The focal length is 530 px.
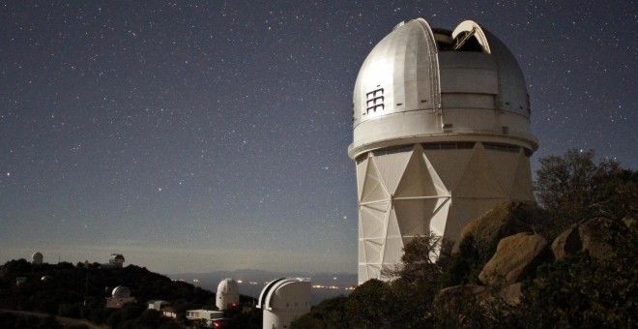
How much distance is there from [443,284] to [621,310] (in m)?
10.2

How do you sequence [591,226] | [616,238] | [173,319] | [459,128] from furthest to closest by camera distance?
[173,319]
[459,128]
[591,226]
[616,238]

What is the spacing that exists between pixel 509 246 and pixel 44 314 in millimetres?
39874

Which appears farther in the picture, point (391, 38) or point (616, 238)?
point (391, 38)

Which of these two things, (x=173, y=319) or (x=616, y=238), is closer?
(x=616, y=238)

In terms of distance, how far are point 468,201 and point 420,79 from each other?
690 centimetres

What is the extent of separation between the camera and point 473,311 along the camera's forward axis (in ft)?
35.1

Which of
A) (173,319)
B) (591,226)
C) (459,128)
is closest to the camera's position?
(591,226)

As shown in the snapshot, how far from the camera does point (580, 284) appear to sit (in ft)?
32.8

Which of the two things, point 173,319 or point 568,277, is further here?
point 173,319

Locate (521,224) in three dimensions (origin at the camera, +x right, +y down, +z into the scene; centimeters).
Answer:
(764, 228, 1991)

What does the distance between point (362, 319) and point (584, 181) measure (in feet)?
38.8

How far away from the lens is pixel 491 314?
11219mm

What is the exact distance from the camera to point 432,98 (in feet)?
91.7

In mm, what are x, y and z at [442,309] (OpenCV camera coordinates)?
(2724, 3194, 11664)

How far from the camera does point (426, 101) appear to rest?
28.0m

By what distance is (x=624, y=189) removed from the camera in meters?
12.7

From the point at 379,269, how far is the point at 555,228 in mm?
12281

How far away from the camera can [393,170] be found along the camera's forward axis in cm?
2888

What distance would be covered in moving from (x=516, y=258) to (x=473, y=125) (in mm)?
13487

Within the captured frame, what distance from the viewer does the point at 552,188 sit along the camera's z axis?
21.0 meters

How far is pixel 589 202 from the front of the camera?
18.9 metres

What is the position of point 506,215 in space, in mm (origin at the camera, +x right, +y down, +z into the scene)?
(7160, 1943, 20203)
